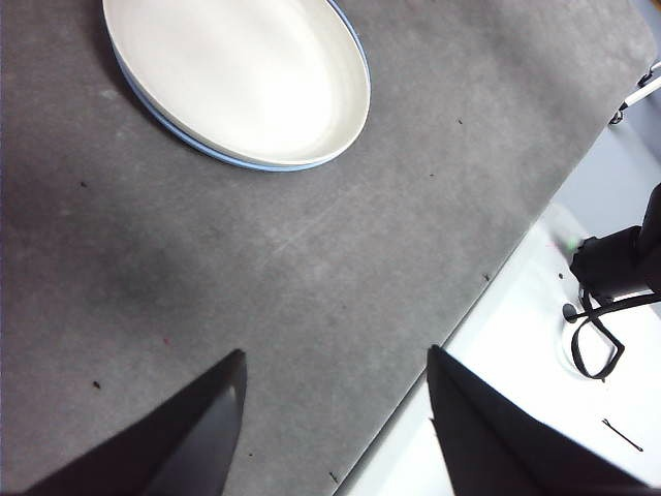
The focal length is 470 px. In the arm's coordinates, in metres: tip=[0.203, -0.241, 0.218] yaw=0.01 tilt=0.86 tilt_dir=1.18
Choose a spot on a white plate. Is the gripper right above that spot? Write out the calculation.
White plate: at (260, 80)
Where the gripper would land: (208, 417)
Offset right in the image: about 0.011 m
Offset up in the image: about 0.254 m
Image right, in the arm's axes = (cos(yaw), sin(yaw)) = (cos(0.01), sin(0.01)) = (1.000, 0.010)
Image up, in the arm's axes = (-sin(yaw), cos(yaw)) = (-0.010, 1.000)
Move = offset right * image right + offset up * image up = 0.011 * (1.000, 0.010) + 0.254 * (-0.010, 1.000) = (0.008, 0.254) m
Goal = tip + move = (0.203, -0.241) + (0.008, 0.254) = (0.211, 0.013) m
Length of the move = sqrt(0.008^2 + 0.254^2) = 0.254 m
Lined up (within 0.02 m)? 0.254 >= 0.02, so no
